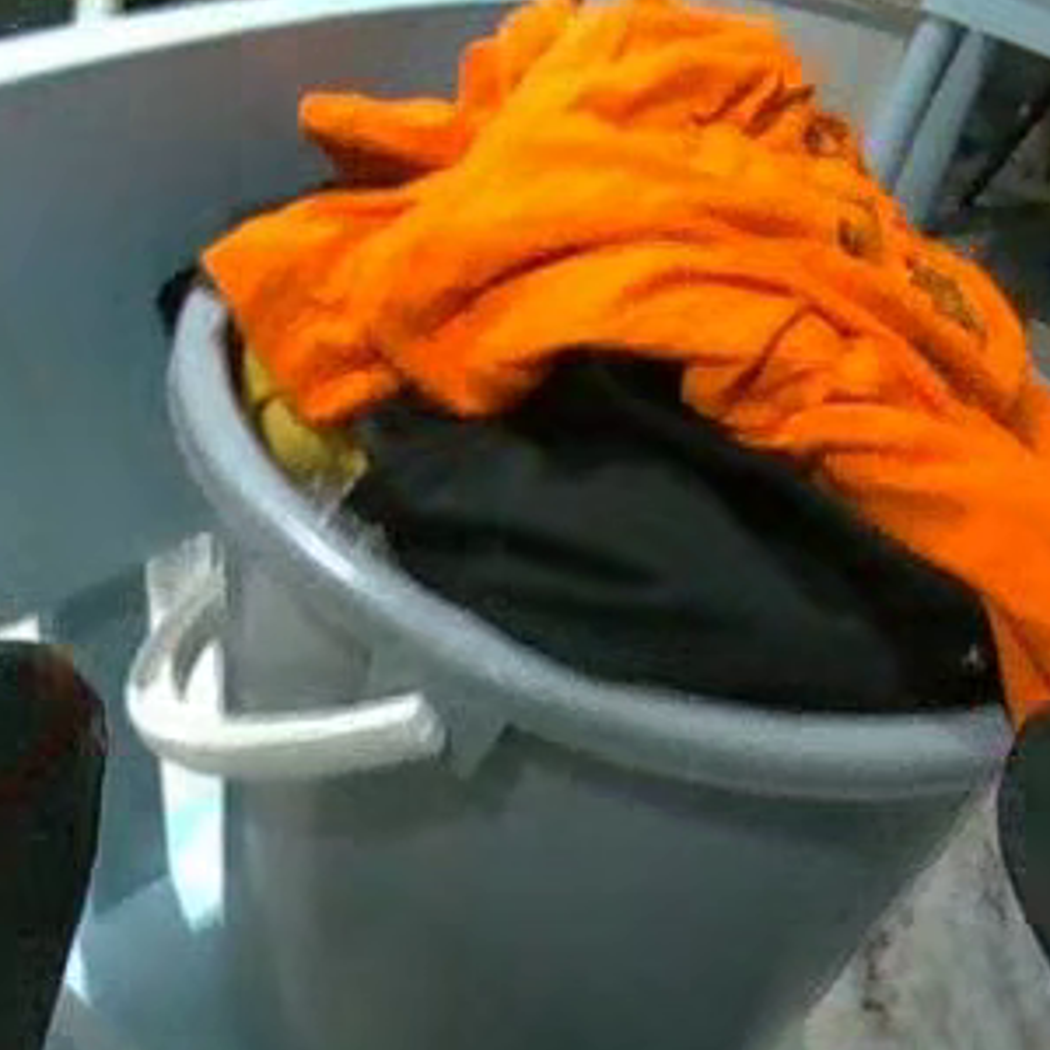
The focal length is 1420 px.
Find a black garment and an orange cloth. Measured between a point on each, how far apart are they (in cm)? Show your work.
Black garment: pixel (600, 523), depth ≈ 33.6 cm
Orange cloth: pixel (631, 180), depth ≈ 37.8 cm
Difference in the image plane ≈ 9.6 cm
Depth difference = 37.8 − 33.6 = 4.2 cm
Straight-line distance = √(difference in the image plane² + depth difference²) = √(9.6² + 4.2²) = 10.5 cm
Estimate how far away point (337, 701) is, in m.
0.37
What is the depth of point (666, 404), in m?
0.35
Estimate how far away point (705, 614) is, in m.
0.33
